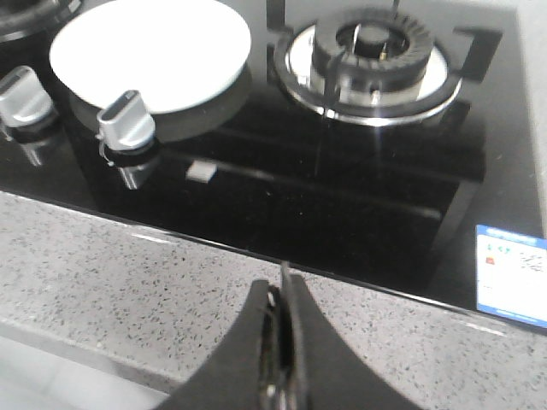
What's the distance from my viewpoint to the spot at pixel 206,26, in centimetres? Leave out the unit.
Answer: 44.3
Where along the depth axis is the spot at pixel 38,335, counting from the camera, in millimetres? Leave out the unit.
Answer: 251
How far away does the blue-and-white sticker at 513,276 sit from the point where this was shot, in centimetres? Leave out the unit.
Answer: 26.9
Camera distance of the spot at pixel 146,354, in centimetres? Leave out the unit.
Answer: 24.2
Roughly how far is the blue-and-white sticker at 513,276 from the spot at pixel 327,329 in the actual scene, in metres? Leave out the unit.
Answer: 0.234
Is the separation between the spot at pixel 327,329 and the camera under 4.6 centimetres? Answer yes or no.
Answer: No
